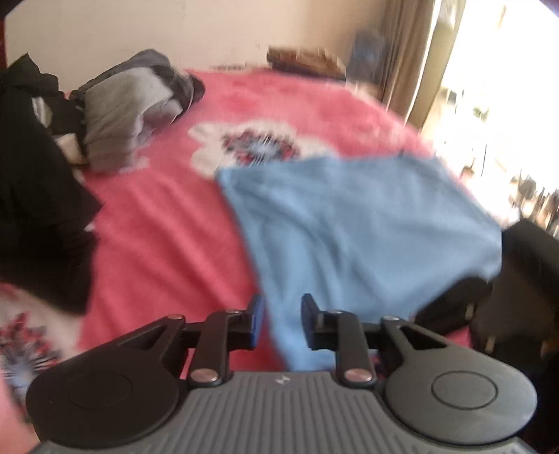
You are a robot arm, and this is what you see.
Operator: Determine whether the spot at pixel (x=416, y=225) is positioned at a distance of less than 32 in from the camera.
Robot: Yes.
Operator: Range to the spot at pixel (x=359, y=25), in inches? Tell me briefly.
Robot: Measured from the camera, the spot at pixel (x=359, y=25) is 52.3 in away.
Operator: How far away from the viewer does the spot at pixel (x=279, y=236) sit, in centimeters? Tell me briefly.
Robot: Looking through the camera, the spot at pixel (x=279, y=236) is about 28.5 cm away.
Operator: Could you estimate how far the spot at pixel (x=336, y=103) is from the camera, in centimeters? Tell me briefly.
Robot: In this image, the depth of the spot at pixel (x=336, y=103) is roughly 62.0 cm.
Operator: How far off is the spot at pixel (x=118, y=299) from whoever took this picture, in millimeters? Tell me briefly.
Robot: Along the camera's viewing axis, the spot at pixel (x=118, y=299) is 206 mm out.
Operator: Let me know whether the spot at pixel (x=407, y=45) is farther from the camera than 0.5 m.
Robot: Yes.
